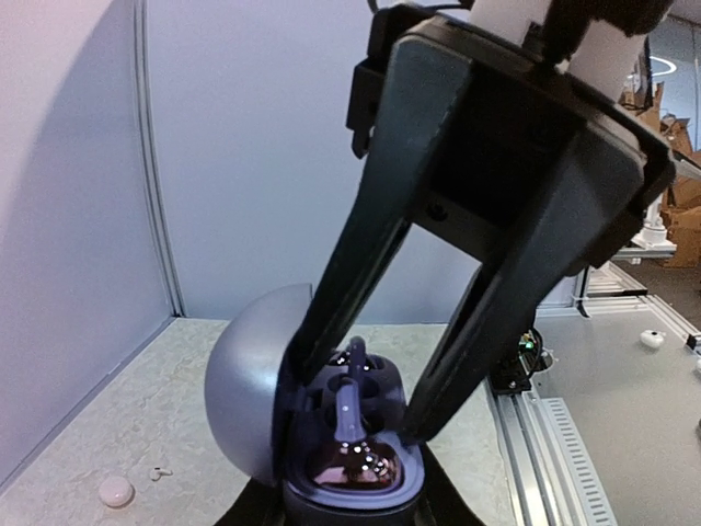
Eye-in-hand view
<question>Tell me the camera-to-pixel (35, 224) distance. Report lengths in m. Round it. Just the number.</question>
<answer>0.49</answer>
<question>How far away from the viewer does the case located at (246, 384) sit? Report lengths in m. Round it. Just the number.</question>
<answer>0.06</answer>
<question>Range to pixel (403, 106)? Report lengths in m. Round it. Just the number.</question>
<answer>0.07</answer>
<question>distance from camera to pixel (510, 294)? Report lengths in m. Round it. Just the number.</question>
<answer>0.07</answer>
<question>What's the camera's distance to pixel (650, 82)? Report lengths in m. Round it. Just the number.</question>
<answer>0.48</answer>
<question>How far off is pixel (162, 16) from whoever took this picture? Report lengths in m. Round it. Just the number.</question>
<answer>0.69</answer>
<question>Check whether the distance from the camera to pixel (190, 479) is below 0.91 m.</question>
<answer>Yes.</answer>
